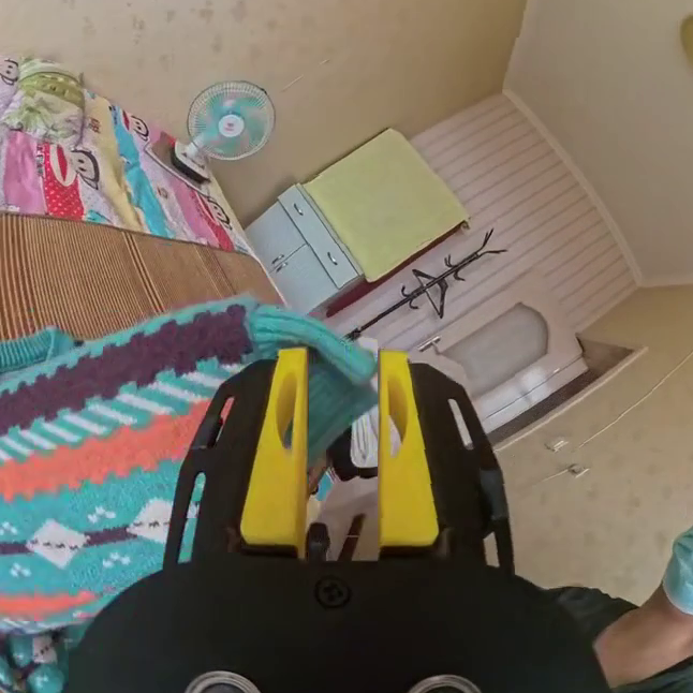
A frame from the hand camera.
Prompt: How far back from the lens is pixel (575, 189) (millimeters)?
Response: The depth is 2742 millimeters.

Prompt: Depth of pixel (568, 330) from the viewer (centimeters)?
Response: Roughly 289.0 centimeters from the viewpoint.

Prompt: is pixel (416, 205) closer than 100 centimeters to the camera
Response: No.

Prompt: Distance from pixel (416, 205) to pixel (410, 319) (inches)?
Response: Approximately 47.0 inches.

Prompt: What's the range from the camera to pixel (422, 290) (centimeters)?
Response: Looks like 305.0 centimeters.

